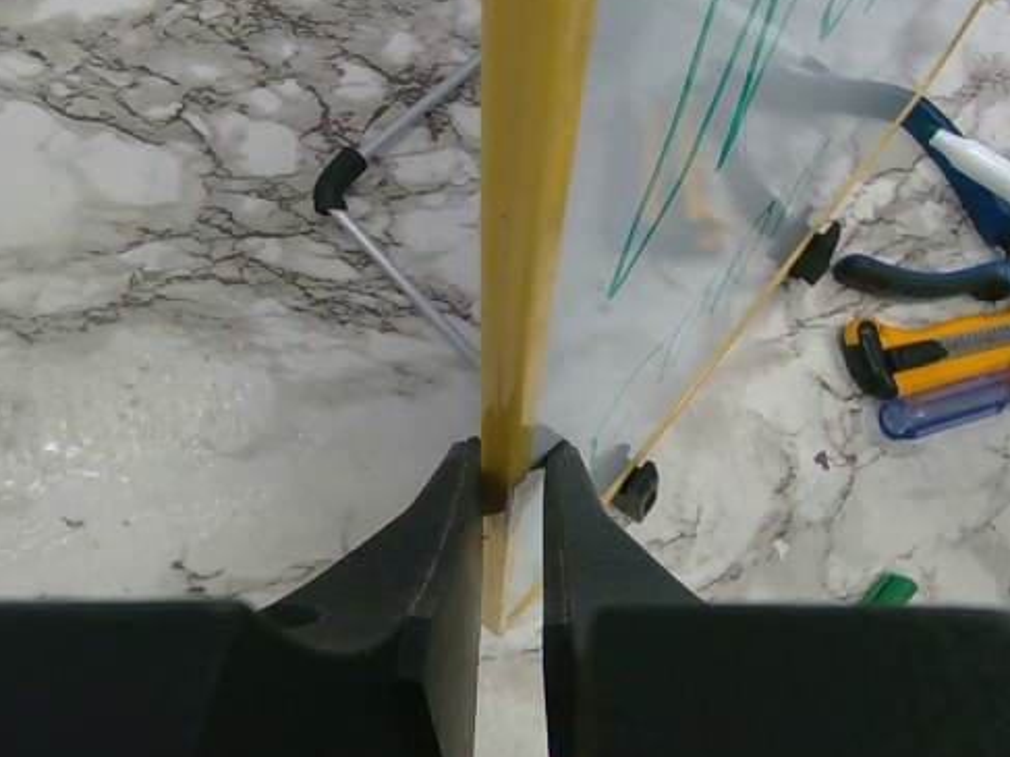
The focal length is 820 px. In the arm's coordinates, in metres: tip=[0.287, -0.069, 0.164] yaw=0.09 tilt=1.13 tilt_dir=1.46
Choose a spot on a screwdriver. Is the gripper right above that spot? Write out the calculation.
Screwdriver: at (913, 417)
Spot straight below the gripper: (365, 498)
Gap right in the image ≈ 0.248 m
Gap up in the image ≈ 0.042 m
Image right, in the arm's axes = (cos(yaw), sin(yaw)) = (cos(0.09), sin(0.09)) = (0.996, 0.090)
Image up, in the arm's axes = (-sin(yaw), cos(yaw)) = (-0.090, 0.996)
Move = gap right × image right + gap up × image up = 0.248 × (0.996, 0.090) + 0.042 × (-0.090, 0.996) = (0.243, 0.064) m
Target = tip + move = (0.287, -0.069) + (0.243, 0.064) = (0.530, -0.005) m
Distance to move = √(0.243² + 0.064²) = 0.251 m
Lined up (within 0.02 m)? 0.251 ≥ 0.02, so no
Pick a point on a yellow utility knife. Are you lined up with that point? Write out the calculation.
Yellow utility knife: at (894, 361)
Spot straight below the gripper: (365, 498)
Gap right in the image ≈ 0.233 m
Gap up in the image ≈ 0.066 m
Image right, in the arm's axes = (cos(yaw), sin(yaw)) = (cos(0.09), sin(0.09)) = (0.996, 0.090)
Image up, in the arm's axes = (-sin(yaw), cos(yaw)) = (-0.090, 0.996)
Move = gap right × image right + gap up × image up = 0.233 × (0.996, 0.090) + 0.066 × (-0.090, 0.996) = (0.226, 0.087) m
Target = tip + move = (0.287, -0.069) + (0.226, 0.087) = (0.513, 0.018) m
Distance to move = √(0.226² + 0.087²) = 0.242 m
Lined up (within 0.02 m)? 0.242 ≥ 0.02, so no
